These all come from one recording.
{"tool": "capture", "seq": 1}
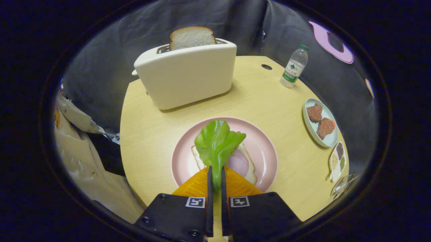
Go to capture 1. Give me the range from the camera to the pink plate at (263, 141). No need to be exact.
212 millimetres
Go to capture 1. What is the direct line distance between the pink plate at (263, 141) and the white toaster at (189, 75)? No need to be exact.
210 millimetres
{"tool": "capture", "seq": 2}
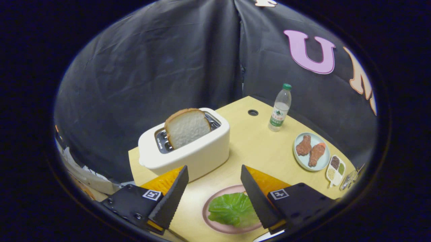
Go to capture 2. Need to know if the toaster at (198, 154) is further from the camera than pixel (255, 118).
nope
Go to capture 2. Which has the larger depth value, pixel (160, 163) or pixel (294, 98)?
pixel (294, 98)
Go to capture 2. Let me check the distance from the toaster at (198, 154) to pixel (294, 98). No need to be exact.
614 millimetres
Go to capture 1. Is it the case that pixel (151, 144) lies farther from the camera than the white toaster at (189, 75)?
yep
